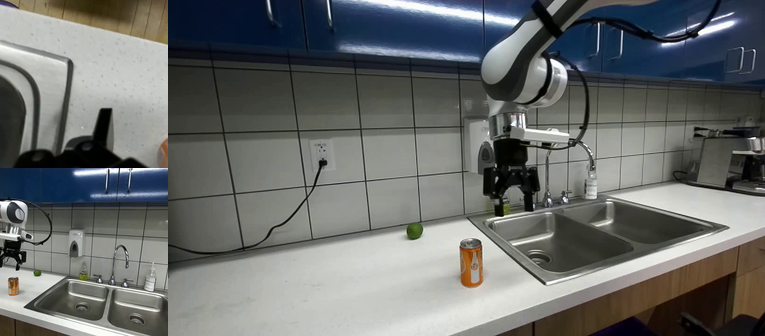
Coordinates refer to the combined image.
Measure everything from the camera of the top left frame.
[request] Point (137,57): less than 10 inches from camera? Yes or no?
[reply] no
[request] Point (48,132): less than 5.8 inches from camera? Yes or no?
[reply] no
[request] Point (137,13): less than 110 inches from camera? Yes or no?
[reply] yes
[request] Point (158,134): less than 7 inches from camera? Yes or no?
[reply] no
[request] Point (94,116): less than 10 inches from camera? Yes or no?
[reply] no
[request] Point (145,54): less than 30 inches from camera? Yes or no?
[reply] yes
